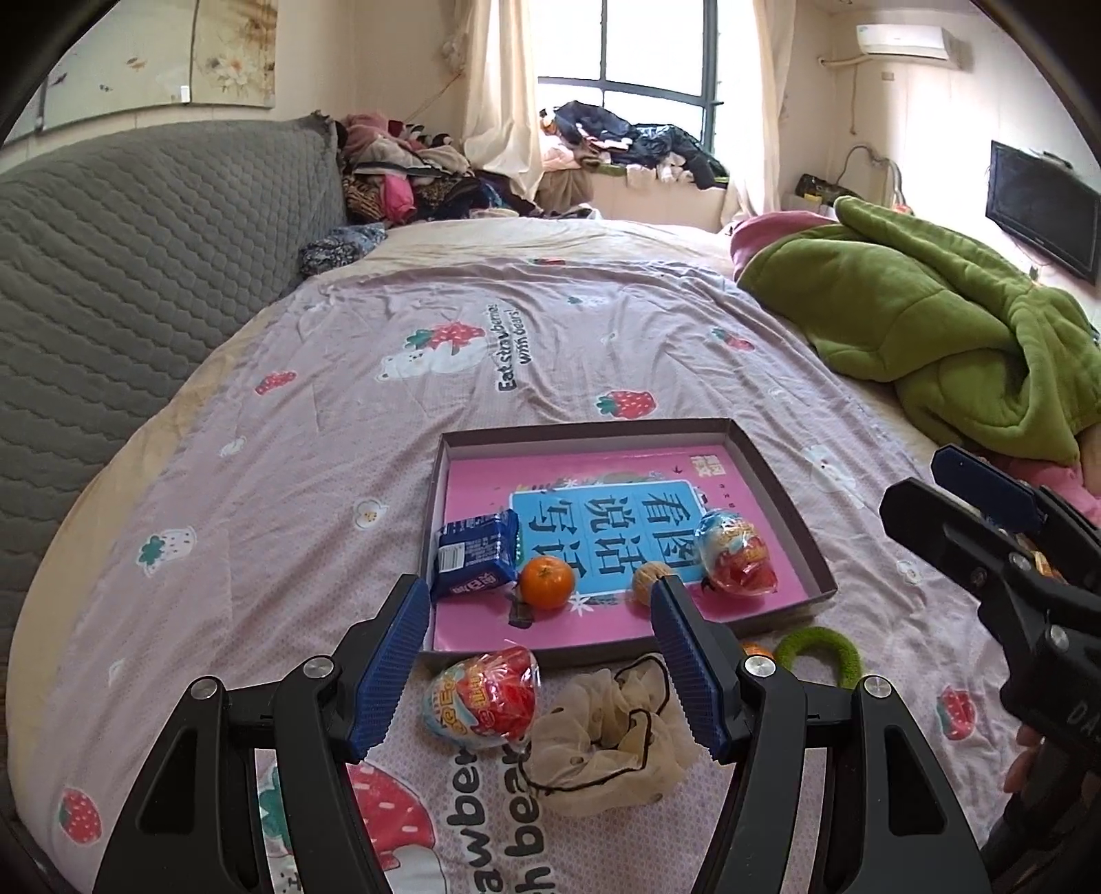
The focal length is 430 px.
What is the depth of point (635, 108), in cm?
201.3
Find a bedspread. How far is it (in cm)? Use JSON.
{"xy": [331, 441], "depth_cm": 43.0}
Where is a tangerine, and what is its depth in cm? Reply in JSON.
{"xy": [546, 583], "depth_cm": 28.8}
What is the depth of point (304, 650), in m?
0.254
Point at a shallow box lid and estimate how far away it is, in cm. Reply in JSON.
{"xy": [785, 496], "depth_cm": 34.9}
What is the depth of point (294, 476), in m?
0.383
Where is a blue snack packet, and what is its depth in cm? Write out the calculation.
Position in the image: (477, 555)
Opposite edges: (433, 564), (516, 545)
Apparent size = √((516 - 433)² + (564 - 545)²) = 85 px
Real size ≈ 6.4 cm
Depth = focal length · real size / apparent size = 430 · 6.4 / 85 = 32.4 cm
